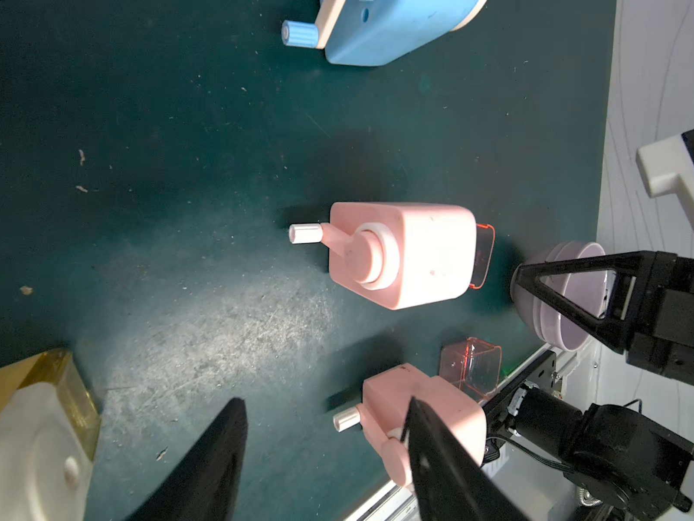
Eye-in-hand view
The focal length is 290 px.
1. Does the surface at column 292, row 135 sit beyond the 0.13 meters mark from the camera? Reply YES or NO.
YES
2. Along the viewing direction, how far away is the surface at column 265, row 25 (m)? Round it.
About 0.16 meters from the camera.
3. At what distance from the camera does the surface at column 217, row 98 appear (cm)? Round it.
Roughly 16 centimeters from the viewpoint.
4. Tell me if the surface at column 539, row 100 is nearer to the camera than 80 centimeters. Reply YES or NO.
YES
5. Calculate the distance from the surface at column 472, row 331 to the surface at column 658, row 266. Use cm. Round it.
Estimated: 17 centimeters.
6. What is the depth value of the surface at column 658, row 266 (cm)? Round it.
I'd estimate 20 centimeters.
